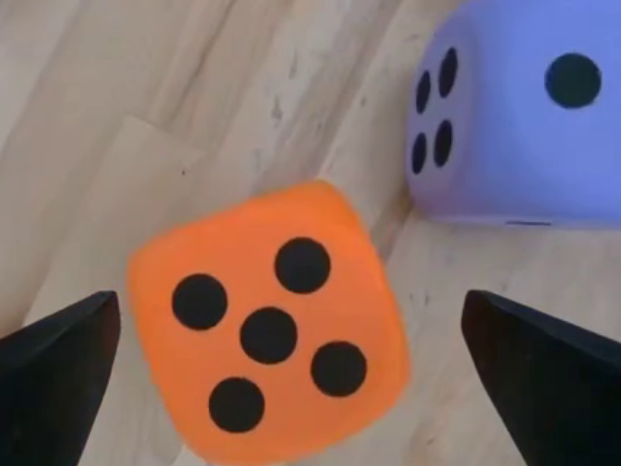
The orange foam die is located 3.2 cm from the end effector's fingertips.
